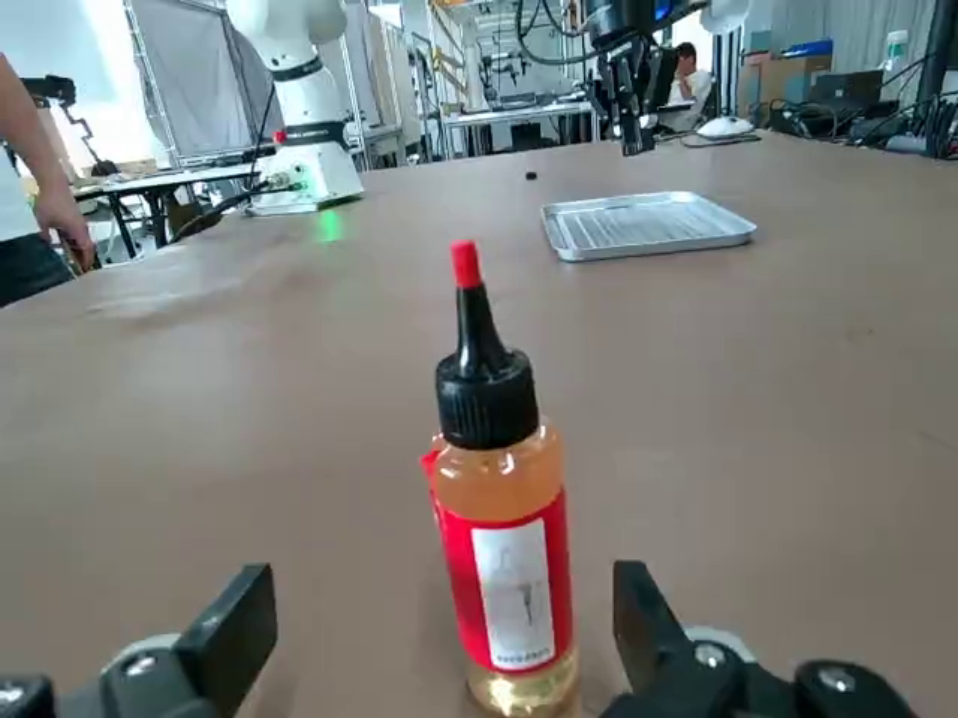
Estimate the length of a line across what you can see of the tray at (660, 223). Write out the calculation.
Physical span ≈ 20.1 cm
Edges: (547, 233), (738, 215)
Span in the image = √((738 − 547)² + (233 − 215)²) = 192 px
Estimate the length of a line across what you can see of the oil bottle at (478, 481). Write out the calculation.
Physical span ≈ 3.0 cm
Edges: (430, 485), (561, 475)
Span in the image = √((561 − 430)² + (485 − 475)²) = 131 px
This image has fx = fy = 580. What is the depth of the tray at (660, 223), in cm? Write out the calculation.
Distance from the camera = focal length × physical span / span in the image = 580 × 20.1 / 192 = 60.7 cm
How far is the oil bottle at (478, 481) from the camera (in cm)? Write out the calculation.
Distance from the camera = focal length × physical span / span in the image = 580 × 3.0 / 131 = 13.3 cm
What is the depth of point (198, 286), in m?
0.657
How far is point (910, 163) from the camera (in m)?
0.836
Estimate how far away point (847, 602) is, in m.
0.181
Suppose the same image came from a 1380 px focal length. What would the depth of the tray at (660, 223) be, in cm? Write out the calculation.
Distance from the camera = focal length × physical span / span in the image = 1380 × 20.1 / 192 = 144.5 cm
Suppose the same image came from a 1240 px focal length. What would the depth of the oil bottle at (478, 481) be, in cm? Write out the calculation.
Distance from the camera = focal length × physical span / span in the image = 1240 × 3.0 / 131 = 28.4 cm
